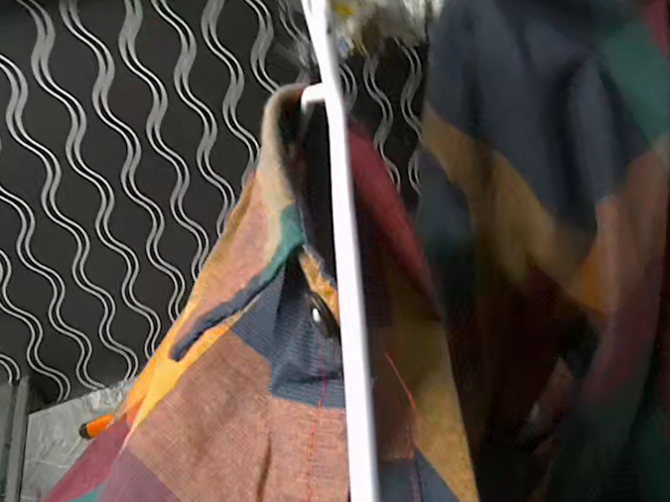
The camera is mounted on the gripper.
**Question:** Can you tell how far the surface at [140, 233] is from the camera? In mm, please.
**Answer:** 780 millimeters

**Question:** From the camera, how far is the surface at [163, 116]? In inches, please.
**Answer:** 29.2 inches

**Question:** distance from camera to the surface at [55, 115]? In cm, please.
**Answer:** 71.2 centimeters

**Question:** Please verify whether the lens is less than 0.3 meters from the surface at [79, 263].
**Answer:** no

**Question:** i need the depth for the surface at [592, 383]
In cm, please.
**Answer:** 33.7 centimeters

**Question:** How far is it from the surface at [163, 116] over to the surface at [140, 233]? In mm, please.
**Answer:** 125 millimeters

